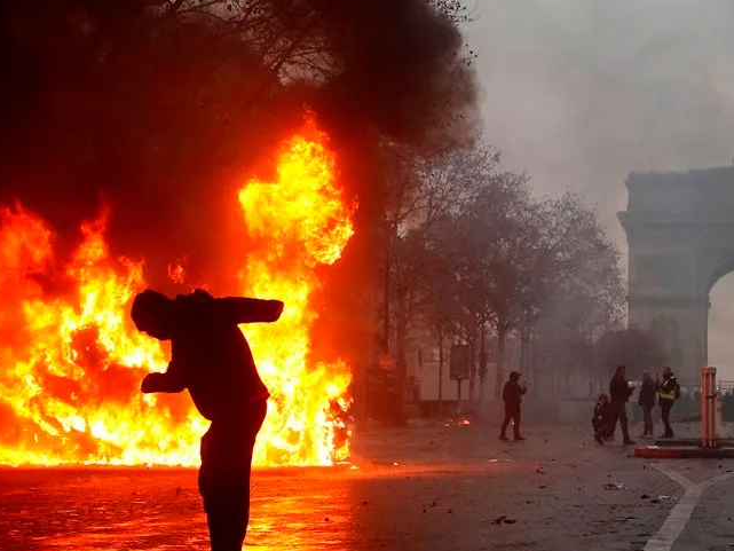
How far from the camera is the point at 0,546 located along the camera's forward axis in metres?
10.9

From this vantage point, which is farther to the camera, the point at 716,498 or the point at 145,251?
the point at 145,251

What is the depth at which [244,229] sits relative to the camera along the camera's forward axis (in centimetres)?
2448

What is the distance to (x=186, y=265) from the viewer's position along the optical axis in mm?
23775

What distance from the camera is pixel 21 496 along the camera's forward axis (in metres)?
16.0

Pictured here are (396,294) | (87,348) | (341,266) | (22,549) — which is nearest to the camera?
(22,549)

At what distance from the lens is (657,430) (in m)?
45.0

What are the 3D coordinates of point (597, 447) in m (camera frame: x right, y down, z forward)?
(4.85, 3.62, 32.06)

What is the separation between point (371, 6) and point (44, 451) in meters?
8.04

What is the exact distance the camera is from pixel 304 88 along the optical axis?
2537cm

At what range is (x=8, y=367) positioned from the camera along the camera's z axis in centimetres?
2040

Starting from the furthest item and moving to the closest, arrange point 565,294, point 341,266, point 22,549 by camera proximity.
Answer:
point 565,294 → point 341,266 → point 22,549

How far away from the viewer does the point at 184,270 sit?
23745mm

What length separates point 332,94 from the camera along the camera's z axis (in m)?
23.3

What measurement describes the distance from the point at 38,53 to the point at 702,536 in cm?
1194

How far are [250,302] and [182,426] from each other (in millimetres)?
13254

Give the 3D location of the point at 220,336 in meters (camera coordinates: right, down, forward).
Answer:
(-0.82, 0.34, 8.52)

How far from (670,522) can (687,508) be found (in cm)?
187

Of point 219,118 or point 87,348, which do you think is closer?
point 87,348

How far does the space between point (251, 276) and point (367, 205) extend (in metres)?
4.94

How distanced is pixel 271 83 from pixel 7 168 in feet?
24.4

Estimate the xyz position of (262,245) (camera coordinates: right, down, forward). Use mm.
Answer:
(-1521, -435, 22198)

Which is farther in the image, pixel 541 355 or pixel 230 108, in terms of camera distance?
pixel 541 355
